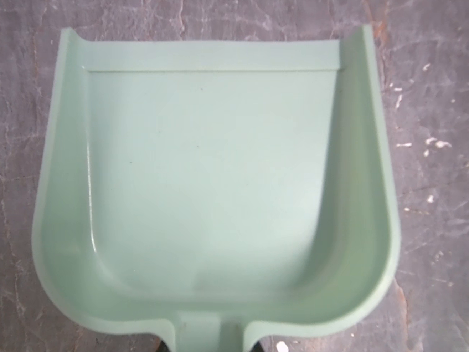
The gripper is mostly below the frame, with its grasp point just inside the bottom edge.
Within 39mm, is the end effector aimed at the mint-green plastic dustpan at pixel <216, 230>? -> yes
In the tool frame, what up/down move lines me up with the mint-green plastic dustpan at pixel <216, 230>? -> 28mm up
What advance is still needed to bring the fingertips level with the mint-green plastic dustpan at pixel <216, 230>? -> 35mm
